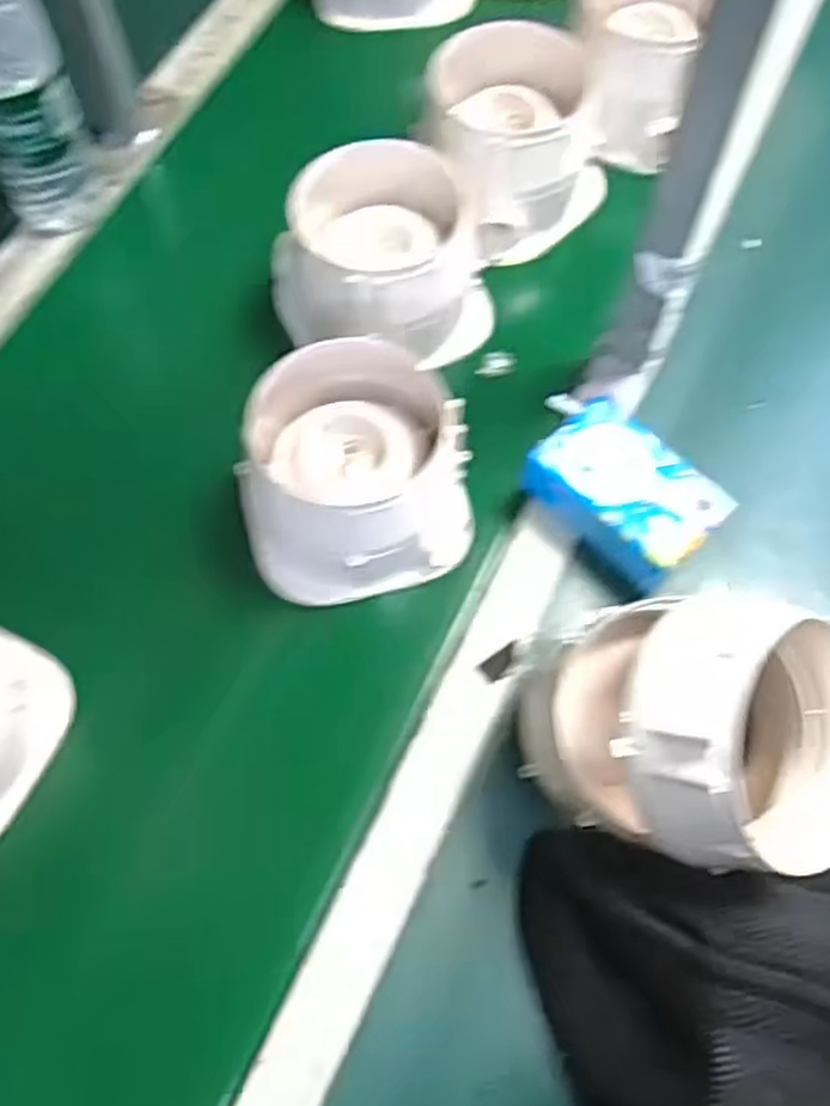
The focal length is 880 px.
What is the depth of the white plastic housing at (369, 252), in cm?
60.8
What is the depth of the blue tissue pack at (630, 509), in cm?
55.7
